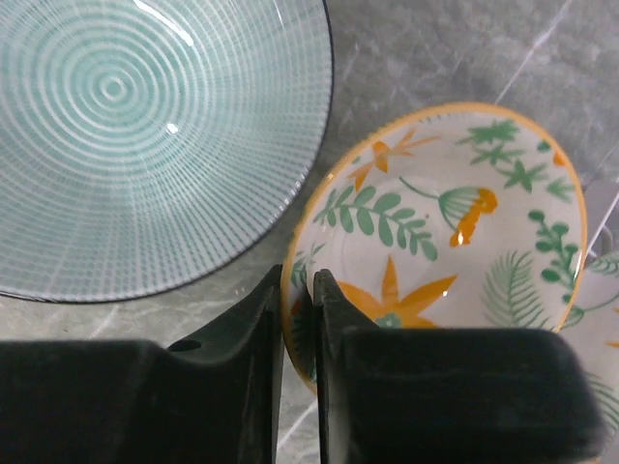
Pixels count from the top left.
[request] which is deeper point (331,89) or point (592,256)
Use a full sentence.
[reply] Of point (331,89) and point (592,256), the one sitting further away is point (592,256).
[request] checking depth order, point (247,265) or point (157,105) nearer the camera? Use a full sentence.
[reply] From the camera's viewpoint, the closer of point (247,265) and point (157,105) is point (157,105).
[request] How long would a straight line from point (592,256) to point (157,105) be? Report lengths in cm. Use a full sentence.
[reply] Point (592,256) and point (157,105) are 28.0 cm apart.
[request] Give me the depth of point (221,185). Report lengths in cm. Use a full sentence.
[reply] The depth of point (221,185) is 11.6 cm.
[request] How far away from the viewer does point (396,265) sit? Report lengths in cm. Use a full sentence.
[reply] The depth of point (396,265) is 17.0 cm.
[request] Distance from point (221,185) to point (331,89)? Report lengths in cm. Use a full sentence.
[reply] Measured in 3D, the distance from point (331,89) to point (221,185) is 4.3 cm.
